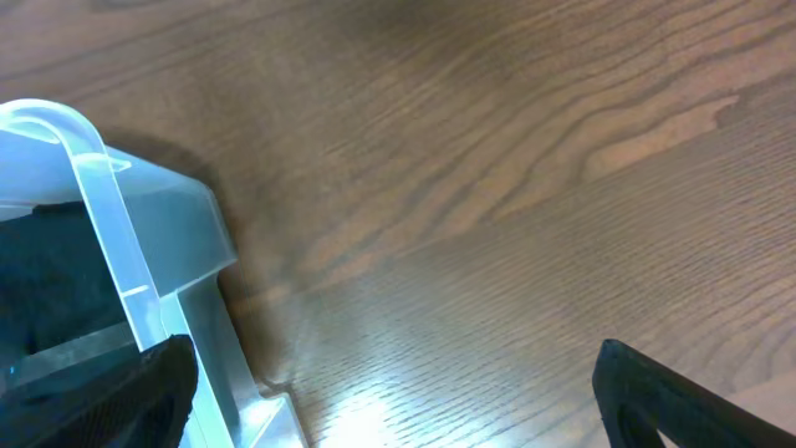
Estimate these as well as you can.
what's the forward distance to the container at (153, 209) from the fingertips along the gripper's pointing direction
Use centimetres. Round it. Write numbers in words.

ten centimetres

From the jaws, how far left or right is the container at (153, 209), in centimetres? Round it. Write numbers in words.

eleven centimetres to the left

